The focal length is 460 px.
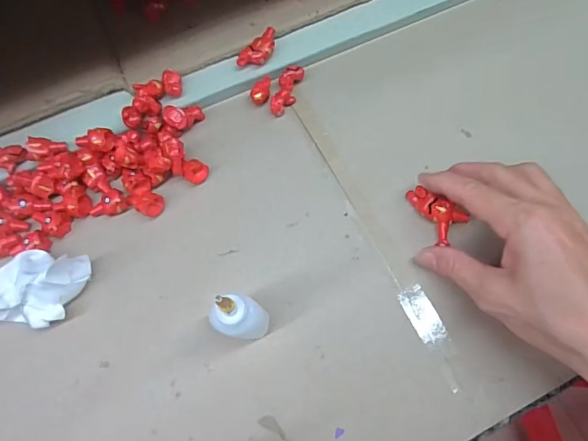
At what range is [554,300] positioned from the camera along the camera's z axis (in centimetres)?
22.9

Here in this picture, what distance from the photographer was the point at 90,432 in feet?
0.903

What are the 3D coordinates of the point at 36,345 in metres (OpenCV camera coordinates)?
(-0.166, 0.081, 0.295)

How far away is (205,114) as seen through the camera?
35.0 cm

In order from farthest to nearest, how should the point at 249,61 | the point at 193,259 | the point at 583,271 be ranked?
the point at 249,61 → the point at 193,259 → the point at 583,271

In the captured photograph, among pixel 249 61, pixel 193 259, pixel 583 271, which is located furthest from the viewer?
pixel 249 61

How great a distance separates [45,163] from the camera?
0.325 m

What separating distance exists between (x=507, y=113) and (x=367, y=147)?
4.47 inches

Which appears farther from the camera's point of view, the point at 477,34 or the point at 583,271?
the point at 477,34

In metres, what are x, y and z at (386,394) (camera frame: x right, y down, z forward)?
(0.057, 0.107, 0.281)

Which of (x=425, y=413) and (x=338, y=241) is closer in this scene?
(x=425, y=413)

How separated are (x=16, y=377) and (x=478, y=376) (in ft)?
0.949

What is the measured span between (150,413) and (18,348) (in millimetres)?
99

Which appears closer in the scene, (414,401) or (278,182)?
(414,401)

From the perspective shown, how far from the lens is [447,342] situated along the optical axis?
0.946ft

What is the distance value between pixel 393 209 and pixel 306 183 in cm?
6.5

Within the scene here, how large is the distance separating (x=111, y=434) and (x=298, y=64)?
28.7cm

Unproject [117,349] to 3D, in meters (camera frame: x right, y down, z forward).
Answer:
(-0.114, 0.083, 0.294)

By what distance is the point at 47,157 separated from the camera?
0.325 m

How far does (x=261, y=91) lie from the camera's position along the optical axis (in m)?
0.346

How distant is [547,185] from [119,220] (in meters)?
0.279

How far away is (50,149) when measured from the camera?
1.065 feet

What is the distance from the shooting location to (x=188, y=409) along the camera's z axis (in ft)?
0.918
